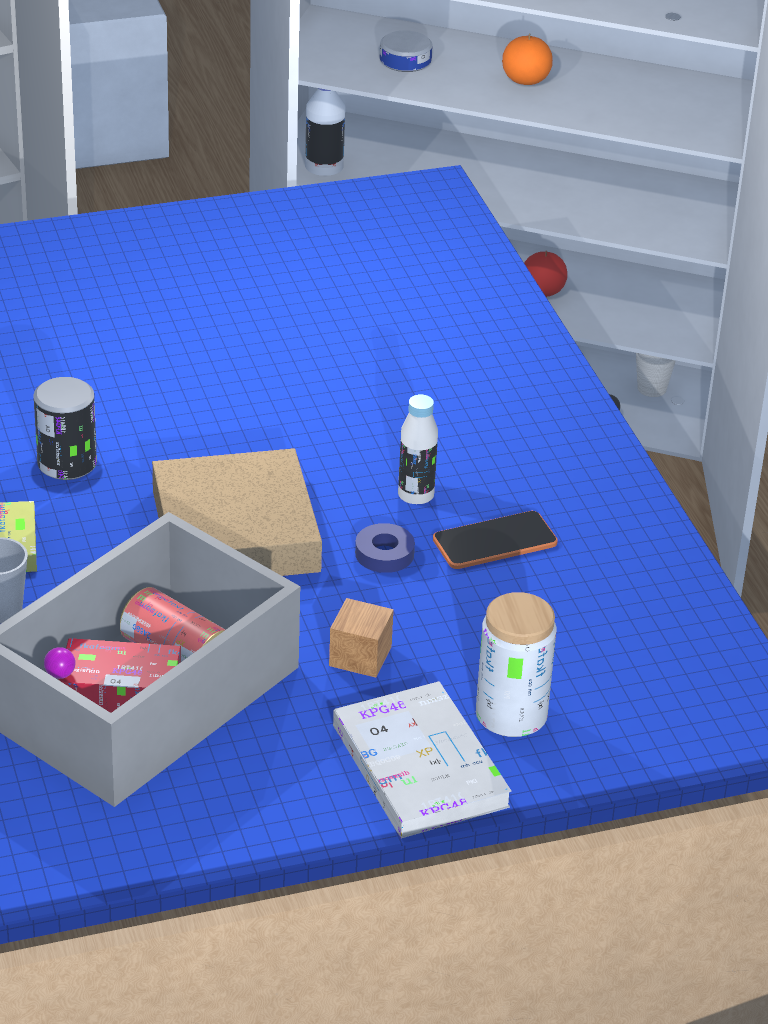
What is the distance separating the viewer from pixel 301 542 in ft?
9.844

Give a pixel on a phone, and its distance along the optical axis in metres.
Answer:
(494, 539), 3.083 metres

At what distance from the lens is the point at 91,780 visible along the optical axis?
271.7cm

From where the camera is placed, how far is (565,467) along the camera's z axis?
3216 millimetres

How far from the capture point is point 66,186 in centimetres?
374.0

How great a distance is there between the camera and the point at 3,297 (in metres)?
3.472

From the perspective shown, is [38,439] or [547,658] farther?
[38,439]

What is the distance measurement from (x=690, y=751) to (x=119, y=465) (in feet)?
2.728

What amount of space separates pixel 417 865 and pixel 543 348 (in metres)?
0.740

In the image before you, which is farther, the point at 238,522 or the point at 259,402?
the point at 259,402

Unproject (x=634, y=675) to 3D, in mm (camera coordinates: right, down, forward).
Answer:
(287, 187, 2910)

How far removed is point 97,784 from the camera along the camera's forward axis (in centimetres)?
271.3

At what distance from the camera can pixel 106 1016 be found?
2480mm

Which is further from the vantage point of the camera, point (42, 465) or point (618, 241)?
point (618, 241)

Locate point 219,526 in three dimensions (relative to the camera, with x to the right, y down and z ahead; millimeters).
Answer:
(-195, 17, 3018)

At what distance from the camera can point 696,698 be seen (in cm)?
288.3

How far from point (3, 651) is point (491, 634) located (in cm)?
52.4

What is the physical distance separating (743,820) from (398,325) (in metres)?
1.088

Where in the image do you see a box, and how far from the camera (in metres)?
(245, 505), 3.052 metres
